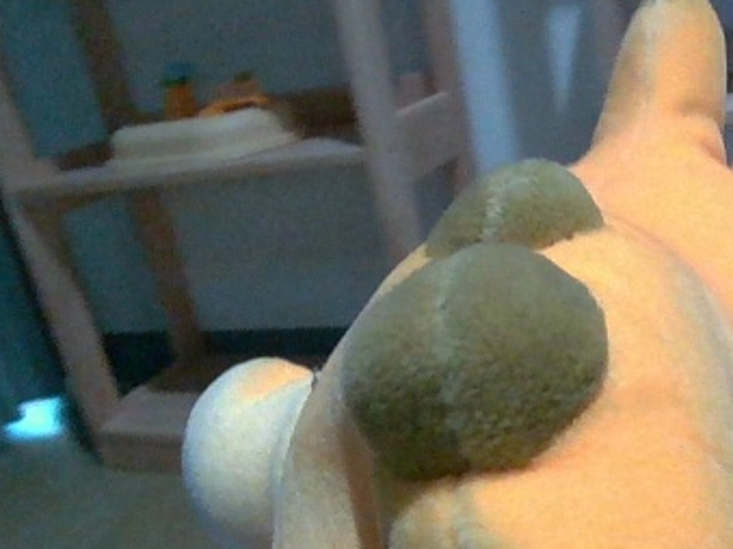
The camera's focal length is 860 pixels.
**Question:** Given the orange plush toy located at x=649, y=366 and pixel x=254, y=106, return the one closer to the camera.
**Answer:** the orange plush toy located at x=649, y=366

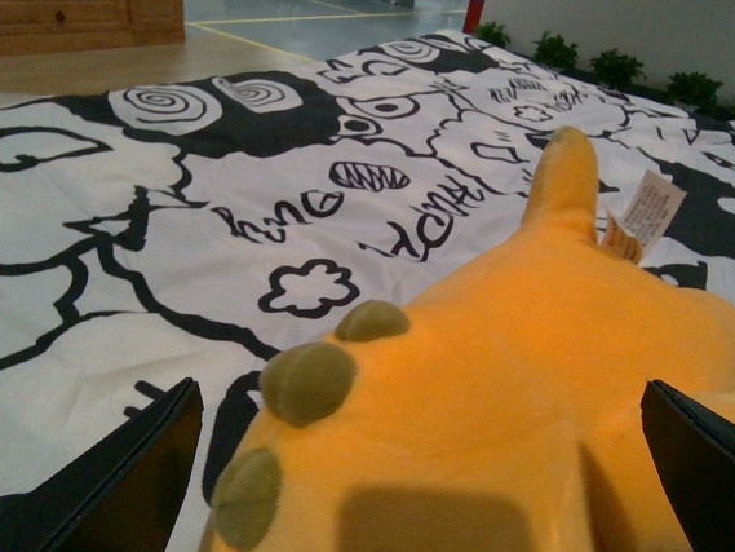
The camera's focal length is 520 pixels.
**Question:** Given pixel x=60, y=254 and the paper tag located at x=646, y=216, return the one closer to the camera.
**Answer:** the paper tag located at x=646, y=216

